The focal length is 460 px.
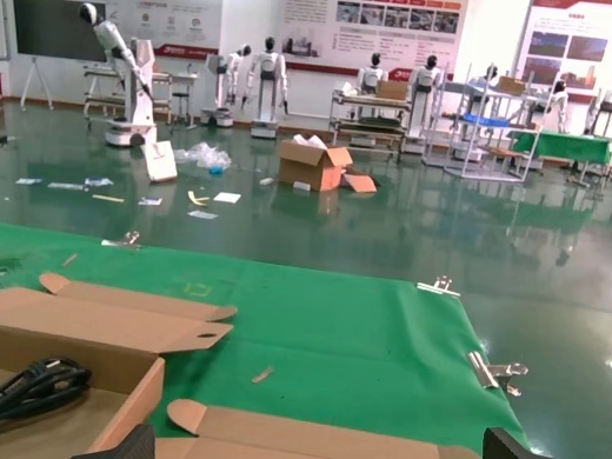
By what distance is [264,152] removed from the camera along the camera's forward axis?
6.121 meters

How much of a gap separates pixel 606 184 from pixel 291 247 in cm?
555.9

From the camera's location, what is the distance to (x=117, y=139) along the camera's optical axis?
5741mm

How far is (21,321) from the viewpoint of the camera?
1.670ft

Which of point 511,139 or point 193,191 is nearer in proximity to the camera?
point 193,191

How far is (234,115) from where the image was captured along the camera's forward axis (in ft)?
23.029

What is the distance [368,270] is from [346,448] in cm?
254.7

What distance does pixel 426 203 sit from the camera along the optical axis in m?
4.687

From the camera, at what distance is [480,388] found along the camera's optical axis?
1.891 feet

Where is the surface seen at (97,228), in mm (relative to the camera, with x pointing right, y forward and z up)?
(-1403, 3049, 4)

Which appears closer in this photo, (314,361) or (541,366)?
(314,361)

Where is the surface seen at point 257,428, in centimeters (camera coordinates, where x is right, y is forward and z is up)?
(-5.0, 46.0, -20.2)

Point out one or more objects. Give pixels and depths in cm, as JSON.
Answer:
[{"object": "open cardboard box", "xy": [118, 417], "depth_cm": 38.2}]

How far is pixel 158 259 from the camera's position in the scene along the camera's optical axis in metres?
0.837

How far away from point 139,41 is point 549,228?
4979 mm

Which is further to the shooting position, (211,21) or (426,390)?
(211,21)

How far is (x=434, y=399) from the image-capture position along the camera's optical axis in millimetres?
545

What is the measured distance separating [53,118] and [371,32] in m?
4.828
